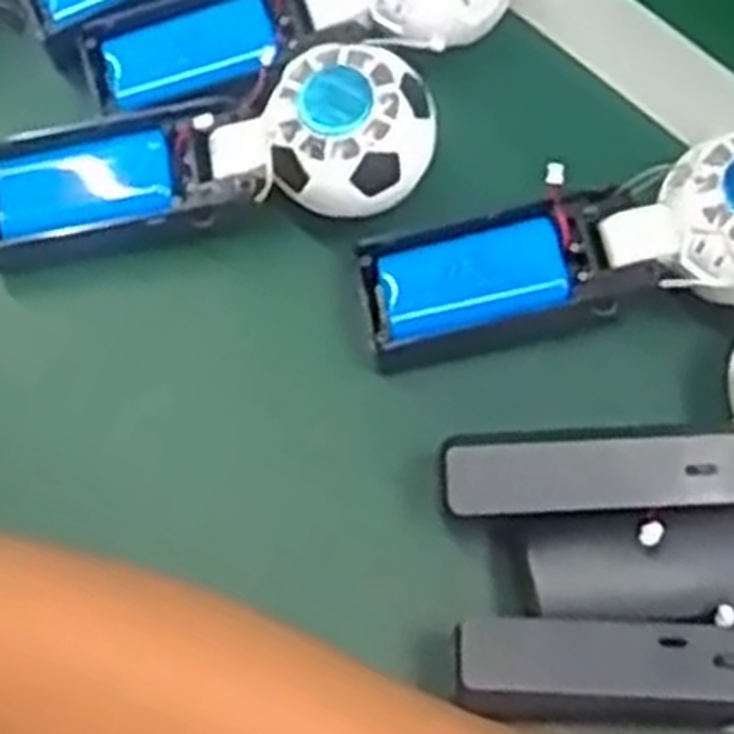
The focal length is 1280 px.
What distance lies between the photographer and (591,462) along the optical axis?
42.7 cm

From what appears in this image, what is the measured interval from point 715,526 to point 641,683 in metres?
0.057

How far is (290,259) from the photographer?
497 millimetres

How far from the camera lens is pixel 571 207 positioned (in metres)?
0.468

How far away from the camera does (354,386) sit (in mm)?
491

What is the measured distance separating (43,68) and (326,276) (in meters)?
0.152

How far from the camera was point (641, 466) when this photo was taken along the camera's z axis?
1.398 ft

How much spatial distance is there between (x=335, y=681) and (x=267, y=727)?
2.8 centimetres

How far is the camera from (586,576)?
0.432 metres

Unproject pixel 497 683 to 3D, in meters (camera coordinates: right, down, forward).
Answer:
(0.041, 0.098, 0.412)

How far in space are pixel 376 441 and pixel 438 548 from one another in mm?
46

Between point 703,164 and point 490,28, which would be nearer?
point 703,164

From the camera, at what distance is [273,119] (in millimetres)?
460

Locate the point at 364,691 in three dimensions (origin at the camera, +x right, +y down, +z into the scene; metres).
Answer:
(-0.001, 0.112, 0.454)

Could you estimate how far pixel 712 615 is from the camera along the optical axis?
417 millimetres

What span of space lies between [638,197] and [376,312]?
0.341ft

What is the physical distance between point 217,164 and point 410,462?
132 mm

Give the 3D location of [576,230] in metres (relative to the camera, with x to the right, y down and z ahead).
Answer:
(0.077, -0.051, 0.468)

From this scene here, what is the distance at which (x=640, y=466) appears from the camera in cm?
42.6
